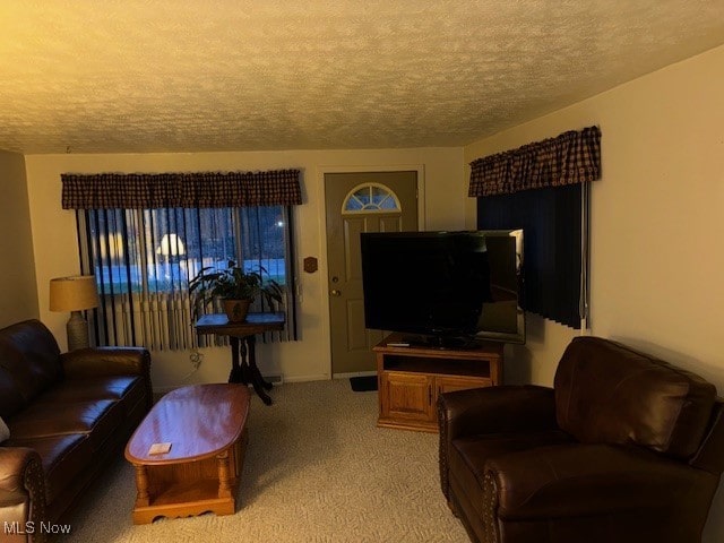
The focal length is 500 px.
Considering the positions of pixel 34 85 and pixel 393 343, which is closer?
pixel 34 85

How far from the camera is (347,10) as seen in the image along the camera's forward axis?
58.0 inches

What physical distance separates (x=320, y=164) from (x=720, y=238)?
3217 mm

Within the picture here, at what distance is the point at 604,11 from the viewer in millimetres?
1544

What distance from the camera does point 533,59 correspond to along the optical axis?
2031 mm

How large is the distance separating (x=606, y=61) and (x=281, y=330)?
10.4 feet

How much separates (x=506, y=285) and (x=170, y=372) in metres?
3.12

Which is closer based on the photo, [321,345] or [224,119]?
[224,119]

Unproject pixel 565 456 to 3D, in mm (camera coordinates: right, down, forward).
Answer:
(763, 695, 1864)

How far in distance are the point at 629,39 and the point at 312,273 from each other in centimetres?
327

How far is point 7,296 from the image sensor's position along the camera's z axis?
3.86 meters

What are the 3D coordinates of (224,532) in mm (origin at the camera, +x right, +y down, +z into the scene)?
(-689, 1307, 2486)

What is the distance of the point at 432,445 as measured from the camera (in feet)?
11.0

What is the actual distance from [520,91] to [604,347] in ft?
4.44

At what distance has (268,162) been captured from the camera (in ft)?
14.6

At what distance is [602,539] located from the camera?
1.84 meters

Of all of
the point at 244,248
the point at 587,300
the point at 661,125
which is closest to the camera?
the point at 661,125

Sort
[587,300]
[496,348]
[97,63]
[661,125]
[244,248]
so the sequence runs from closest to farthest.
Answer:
[97,63] < [661,125] < [587,300] < [496,348] < [244,248]

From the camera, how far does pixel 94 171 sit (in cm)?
426

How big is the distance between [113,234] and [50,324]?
0.98m

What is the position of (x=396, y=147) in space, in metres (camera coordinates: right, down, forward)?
(0.31, -1.12, 4.49)

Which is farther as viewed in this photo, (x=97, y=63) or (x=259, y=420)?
(x=259, y=420)

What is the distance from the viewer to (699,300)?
2.08m
